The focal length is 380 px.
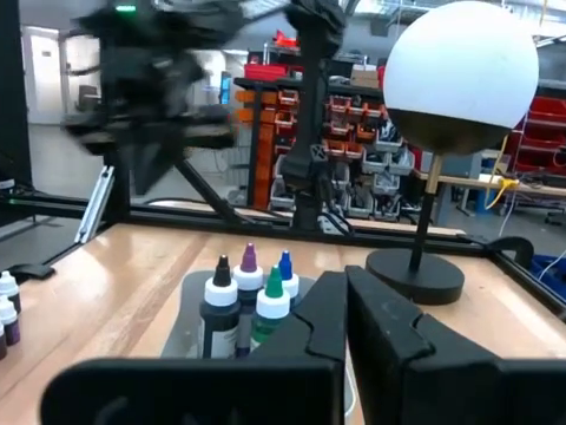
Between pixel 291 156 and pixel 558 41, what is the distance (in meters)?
5.17

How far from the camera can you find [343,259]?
0.66 meters

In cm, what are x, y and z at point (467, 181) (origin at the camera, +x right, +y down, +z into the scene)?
(105.0, -17.8, 210.8)

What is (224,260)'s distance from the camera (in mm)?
325

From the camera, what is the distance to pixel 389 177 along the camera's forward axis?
222.6cm

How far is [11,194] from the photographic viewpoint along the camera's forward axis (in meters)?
0.77

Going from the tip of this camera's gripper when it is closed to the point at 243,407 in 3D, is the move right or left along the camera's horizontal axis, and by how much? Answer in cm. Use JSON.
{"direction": "left", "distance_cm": 2.2}

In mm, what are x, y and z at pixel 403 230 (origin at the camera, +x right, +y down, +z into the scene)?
(255, 38, 789)

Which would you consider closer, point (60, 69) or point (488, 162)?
point (488, 162)

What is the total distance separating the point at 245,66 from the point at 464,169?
1604 millimetres

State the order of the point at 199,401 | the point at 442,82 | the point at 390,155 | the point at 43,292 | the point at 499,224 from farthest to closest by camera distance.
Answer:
1. the point at 499,224
2. the point at 390,155
3. the point at 43,292
4. the point at 442,82
5. the point at 199,401

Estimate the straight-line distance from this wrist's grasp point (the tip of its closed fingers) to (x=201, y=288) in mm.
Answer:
290

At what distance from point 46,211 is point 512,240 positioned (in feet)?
2.96

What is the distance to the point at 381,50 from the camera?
4451 mm

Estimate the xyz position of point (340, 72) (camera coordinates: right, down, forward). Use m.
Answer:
(0.384, -0.928, 2.528)

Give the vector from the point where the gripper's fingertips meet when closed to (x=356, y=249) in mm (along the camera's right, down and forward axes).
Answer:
(121, 51, 603)

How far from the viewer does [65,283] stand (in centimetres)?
50.8

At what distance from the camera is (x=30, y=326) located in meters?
0.42

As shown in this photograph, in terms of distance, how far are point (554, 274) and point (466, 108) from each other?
2535 millimetres

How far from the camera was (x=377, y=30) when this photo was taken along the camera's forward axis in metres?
4.43

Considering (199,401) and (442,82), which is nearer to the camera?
(199,401)

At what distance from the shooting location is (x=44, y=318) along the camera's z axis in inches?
17.07

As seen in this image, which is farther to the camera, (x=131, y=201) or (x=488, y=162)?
(x=488, y=162)

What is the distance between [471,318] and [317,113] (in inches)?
16.30

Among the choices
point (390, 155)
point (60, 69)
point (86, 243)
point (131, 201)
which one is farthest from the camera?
point (60, 69)

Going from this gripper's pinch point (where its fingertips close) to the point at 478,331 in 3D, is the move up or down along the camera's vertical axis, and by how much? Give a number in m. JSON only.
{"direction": "down", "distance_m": 0.132}

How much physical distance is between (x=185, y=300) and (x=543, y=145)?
404.0 centimetres
